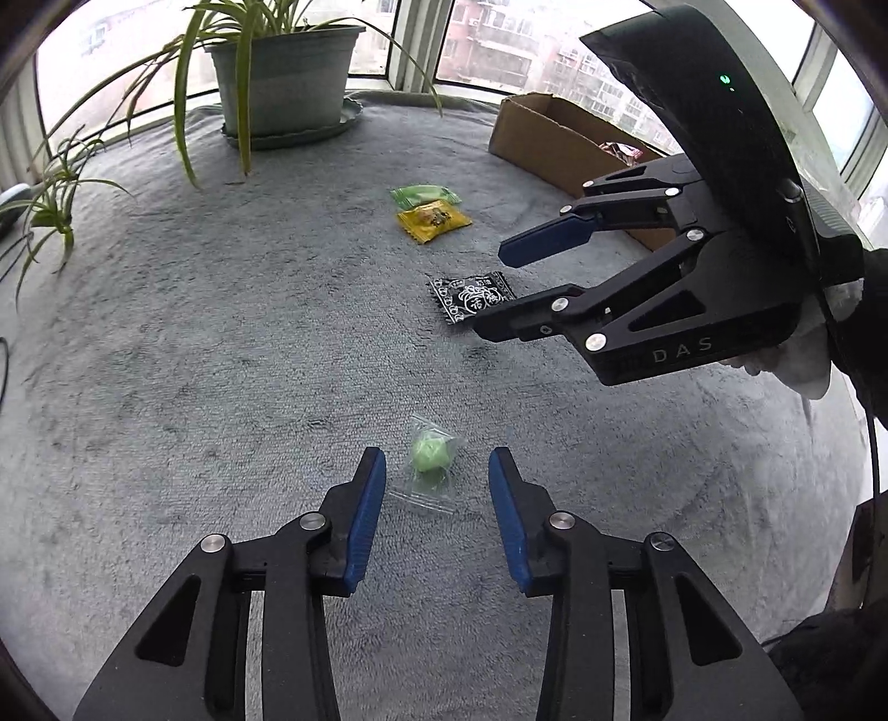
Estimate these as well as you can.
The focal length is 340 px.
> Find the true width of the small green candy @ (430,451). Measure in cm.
1.4
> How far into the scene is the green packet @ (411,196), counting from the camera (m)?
0.220
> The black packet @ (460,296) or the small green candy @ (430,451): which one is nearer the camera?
small green candy
